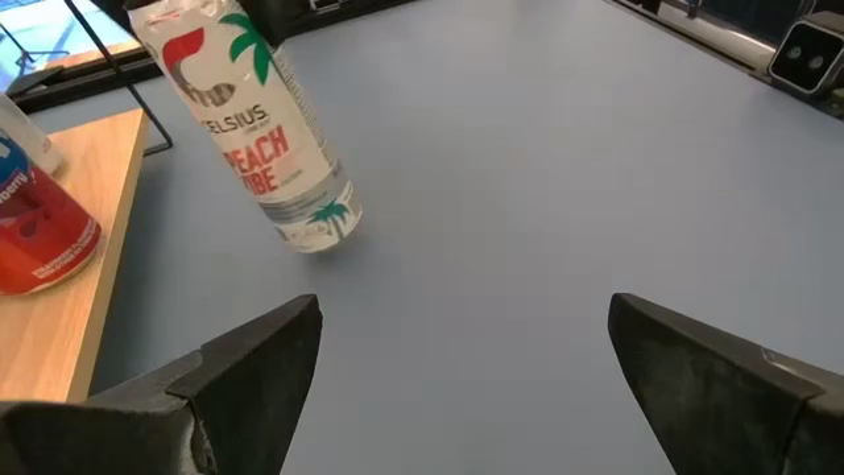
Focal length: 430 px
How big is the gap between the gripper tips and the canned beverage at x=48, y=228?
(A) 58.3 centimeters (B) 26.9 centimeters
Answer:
B
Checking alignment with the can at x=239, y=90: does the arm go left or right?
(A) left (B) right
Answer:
A
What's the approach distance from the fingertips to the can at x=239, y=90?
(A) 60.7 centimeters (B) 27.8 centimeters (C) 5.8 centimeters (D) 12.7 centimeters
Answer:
D
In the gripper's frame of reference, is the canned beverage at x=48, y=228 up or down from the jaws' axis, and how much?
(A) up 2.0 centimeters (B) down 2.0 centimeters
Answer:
B
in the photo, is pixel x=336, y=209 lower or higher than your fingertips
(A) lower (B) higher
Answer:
B
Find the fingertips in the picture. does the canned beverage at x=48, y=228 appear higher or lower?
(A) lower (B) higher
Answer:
B
